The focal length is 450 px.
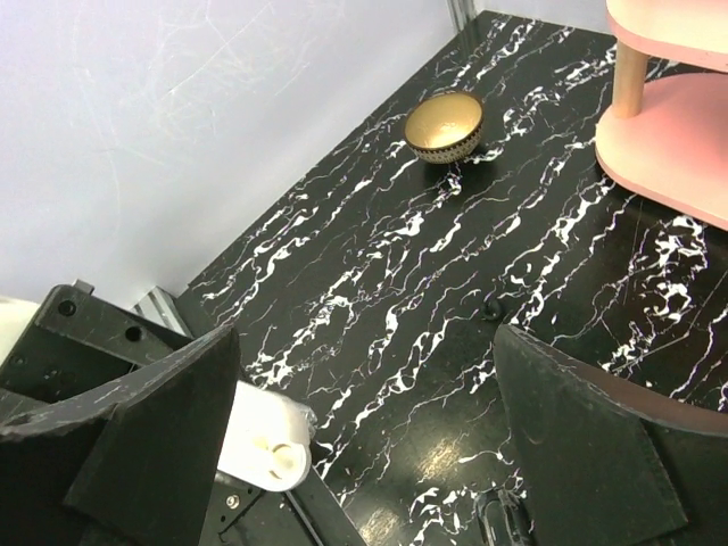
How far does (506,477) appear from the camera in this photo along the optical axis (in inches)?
15.99

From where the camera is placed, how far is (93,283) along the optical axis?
2.182 feet

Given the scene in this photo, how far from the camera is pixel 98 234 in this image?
632mm

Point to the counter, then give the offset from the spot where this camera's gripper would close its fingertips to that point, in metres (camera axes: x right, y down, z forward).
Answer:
[377, 250], offset (0.013, -0.056, 0.450)

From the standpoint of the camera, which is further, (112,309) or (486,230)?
(486,230)

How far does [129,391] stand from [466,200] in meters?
0.541

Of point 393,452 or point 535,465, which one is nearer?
point 535,465

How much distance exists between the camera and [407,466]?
44.3cm

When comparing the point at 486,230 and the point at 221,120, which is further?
the point at 221,120

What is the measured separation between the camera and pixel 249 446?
18.3 cm

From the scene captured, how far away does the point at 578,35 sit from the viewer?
665 millimetres

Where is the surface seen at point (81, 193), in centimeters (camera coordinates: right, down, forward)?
(-38.4, -11.2, 59.1)

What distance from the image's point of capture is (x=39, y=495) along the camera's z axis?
2.37 inches

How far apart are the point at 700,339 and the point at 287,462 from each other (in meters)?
0.404

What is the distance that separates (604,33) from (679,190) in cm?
33.3

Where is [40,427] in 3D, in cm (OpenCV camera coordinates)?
(-5.2, 2.4, 7.0)

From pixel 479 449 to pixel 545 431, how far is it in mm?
352

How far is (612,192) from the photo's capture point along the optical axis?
20.18 inches
